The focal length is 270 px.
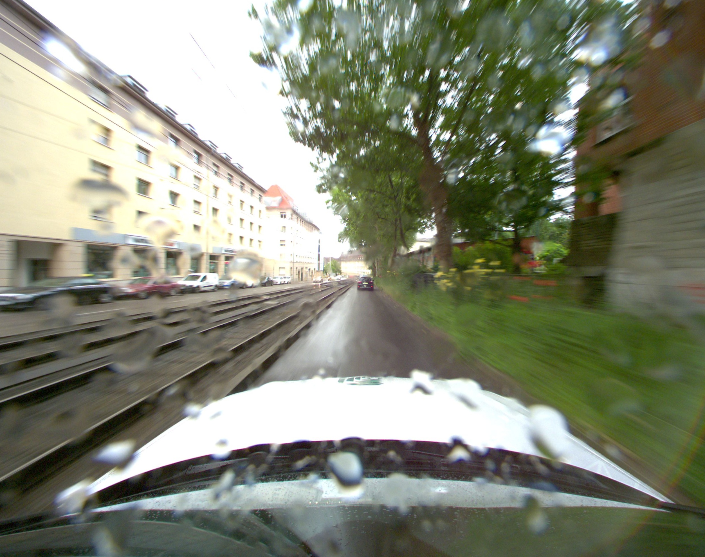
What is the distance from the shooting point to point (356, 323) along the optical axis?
958 centimetres

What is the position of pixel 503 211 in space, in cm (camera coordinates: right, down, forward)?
(1037, -455, 1852)

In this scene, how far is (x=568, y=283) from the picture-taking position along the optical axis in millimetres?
11827

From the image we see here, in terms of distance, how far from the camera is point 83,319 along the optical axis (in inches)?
421

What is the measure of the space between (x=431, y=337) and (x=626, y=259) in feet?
19.6

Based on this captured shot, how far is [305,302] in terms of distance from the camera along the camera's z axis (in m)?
17.5

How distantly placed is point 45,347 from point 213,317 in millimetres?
4703

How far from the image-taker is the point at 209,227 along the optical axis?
33.9 meters

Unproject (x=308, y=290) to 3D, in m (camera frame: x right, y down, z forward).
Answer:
(-4.53, 1.16, 28.01)

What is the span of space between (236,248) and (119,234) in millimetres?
18661

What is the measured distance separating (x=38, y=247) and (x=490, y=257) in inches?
1164

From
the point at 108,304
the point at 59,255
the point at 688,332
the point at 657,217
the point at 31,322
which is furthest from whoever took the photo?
the point at 59,255

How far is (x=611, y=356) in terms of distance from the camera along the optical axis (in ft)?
11.1

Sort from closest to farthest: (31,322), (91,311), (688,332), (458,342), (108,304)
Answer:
(688,332) → (458,342) → (31,322) → (91,311) → (108,304)

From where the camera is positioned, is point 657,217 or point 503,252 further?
point 503,252

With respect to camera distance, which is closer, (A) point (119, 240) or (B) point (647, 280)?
(B) point (647, 280)

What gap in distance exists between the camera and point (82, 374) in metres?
4.87

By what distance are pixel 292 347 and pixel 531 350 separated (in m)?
4.67

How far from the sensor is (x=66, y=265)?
17984 millimetres

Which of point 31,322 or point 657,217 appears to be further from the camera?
point 31,322

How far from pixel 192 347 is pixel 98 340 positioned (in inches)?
123

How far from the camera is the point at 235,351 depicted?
6673 mm

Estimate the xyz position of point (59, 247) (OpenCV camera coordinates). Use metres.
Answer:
(-19.03, -1.98, 17.93)
